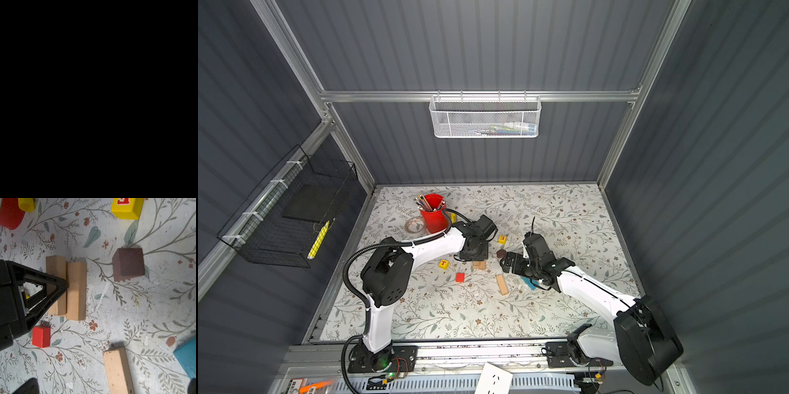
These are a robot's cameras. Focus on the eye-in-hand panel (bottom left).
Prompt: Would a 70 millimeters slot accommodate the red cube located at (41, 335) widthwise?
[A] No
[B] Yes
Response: B

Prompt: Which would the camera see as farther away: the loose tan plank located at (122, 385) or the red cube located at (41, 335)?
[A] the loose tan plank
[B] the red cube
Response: B

